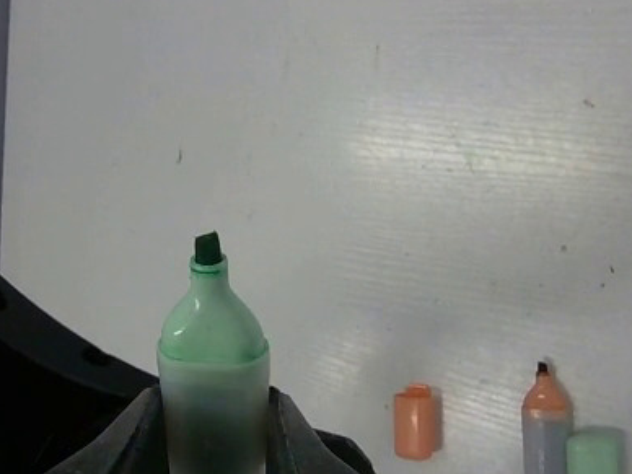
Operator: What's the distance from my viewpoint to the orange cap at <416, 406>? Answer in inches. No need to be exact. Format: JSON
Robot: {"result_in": 15}
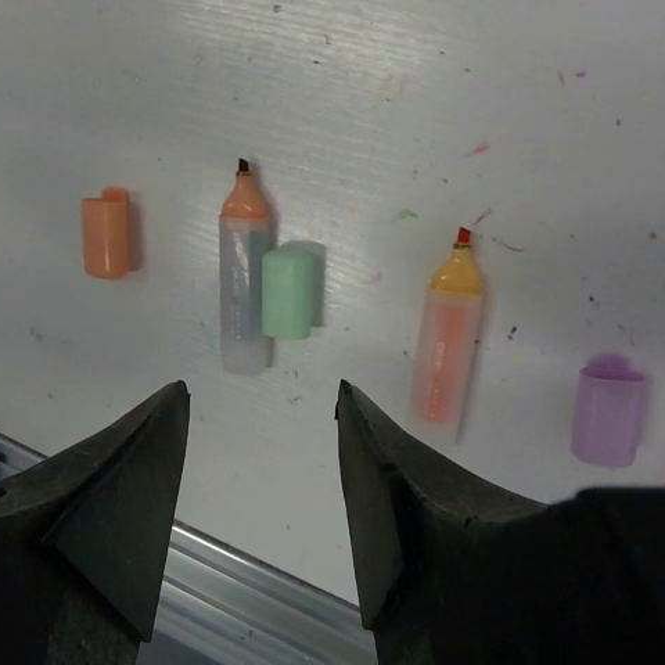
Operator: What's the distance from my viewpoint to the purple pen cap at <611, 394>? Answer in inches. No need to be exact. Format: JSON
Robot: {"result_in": 8}
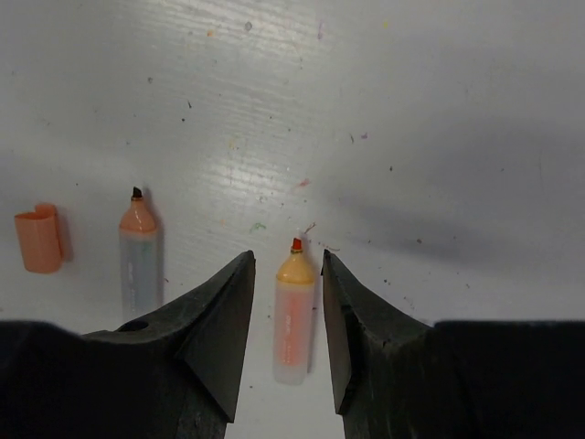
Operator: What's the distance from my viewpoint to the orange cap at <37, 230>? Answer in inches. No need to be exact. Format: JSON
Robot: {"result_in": 9}
